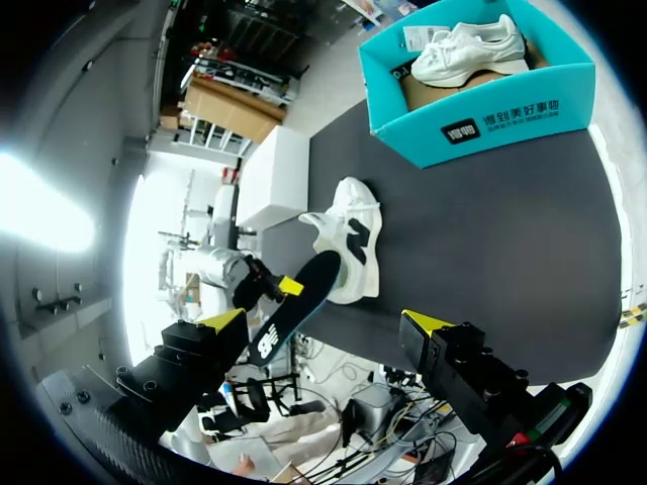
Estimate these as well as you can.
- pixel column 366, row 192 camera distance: 18.4 in
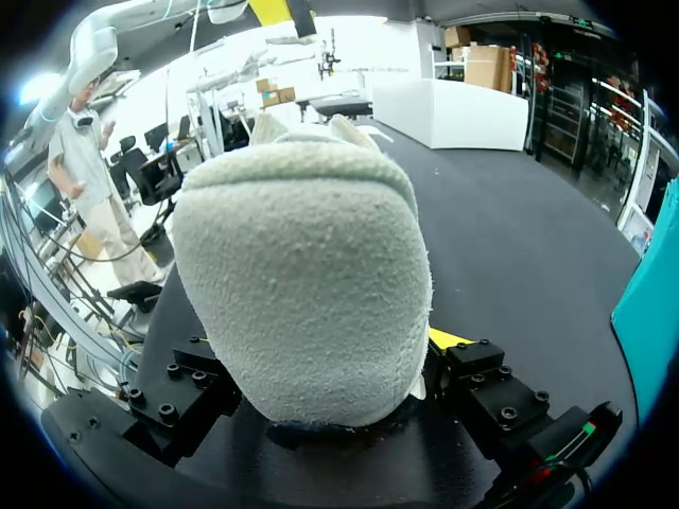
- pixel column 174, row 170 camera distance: 65.6 in
